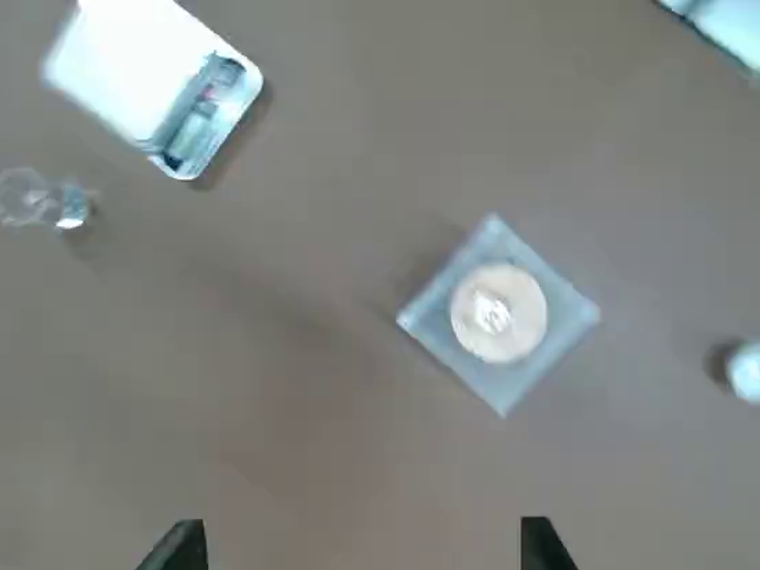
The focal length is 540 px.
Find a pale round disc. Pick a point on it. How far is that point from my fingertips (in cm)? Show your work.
Where the fingertips would meet: pixel (368, 520), depth ≈ 15.6 cm
Pale round disc: pixel (498, 304), depth ≈ 45.8 cm
Ahead = object depth - fingertip depth = 45.8 - 15.6 = 30.2 cm
Right of the fingertips ≈ 9.5 cm
Down from the fingertips ≈ -7.9 cm
Distance = √(ahead² + right² + down²) = √(30.2² + 9.5² + (-7.9)²) = 32.6 cm
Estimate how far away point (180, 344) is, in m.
0.619
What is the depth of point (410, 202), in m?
0.586
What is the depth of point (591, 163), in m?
0.568
